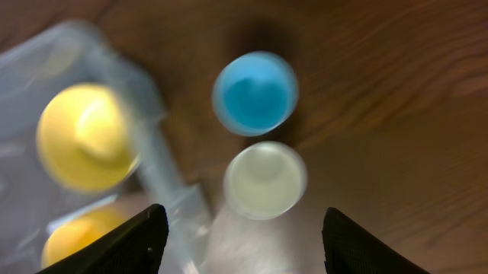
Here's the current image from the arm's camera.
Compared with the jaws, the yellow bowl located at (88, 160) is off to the left.
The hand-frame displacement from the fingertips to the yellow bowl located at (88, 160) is 19.7 centimeters left, 8.8 centimeters down and 20.0 centimeters forward.
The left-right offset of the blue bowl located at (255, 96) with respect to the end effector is 1.3 centimeters right.
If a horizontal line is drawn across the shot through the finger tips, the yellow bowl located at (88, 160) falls above it.
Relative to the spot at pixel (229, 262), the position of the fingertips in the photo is higher.
